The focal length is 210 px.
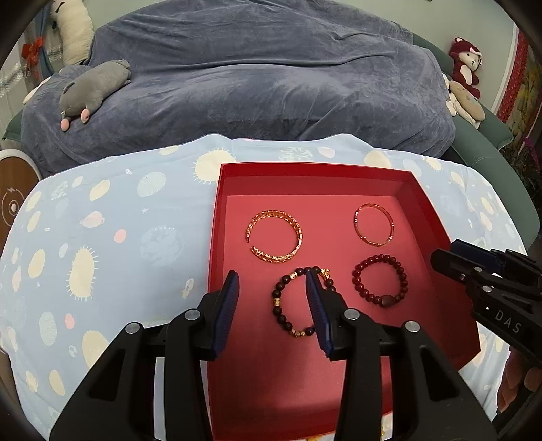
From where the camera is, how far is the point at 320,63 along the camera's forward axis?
81.4 cm

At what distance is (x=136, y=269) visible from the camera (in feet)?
0.590

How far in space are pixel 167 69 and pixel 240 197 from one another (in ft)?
3.383

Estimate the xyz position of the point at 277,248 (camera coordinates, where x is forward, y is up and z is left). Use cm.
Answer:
(20.6, -2.7, -0.6)

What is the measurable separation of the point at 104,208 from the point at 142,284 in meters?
0.142

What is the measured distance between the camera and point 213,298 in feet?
0.303

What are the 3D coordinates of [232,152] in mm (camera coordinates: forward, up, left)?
(297, 102, 58)

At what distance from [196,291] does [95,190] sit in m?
0.248

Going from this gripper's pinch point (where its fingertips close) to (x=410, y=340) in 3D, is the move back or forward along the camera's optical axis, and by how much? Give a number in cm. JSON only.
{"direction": "back", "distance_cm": 7.3}

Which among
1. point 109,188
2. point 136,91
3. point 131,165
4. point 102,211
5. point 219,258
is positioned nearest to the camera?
point 219,258

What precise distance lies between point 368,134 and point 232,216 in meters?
0.755

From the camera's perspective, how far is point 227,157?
28.2 centimetres

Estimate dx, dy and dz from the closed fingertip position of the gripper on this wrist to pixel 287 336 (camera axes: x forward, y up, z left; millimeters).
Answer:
(25, -63, -14)

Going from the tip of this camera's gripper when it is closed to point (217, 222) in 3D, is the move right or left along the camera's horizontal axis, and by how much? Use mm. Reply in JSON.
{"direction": "left", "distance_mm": 46}

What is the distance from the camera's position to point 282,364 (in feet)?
0.462

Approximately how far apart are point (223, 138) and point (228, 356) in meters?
0.294

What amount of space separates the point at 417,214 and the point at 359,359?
0.770 feet

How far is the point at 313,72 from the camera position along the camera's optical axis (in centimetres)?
76.7

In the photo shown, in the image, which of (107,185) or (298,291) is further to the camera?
(107,185)

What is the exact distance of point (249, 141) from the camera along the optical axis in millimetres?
317

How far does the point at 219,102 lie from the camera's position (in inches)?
23.56

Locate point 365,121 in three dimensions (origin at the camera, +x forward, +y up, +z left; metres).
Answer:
(0.696, 0.389, -0.372)

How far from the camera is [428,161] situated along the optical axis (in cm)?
34.3

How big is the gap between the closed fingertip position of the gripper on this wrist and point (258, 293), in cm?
5.7

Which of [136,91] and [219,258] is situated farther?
[136,91]

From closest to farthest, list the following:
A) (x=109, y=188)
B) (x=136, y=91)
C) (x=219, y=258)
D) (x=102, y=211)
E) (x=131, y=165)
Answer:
1. (x=219, y=258)
2. (x=102, y=211)
3. (x=109, y=188)
4. (x=131, y=165)
5. (x=136, y=91)

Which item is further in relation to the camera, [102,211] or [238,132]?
[238,132]
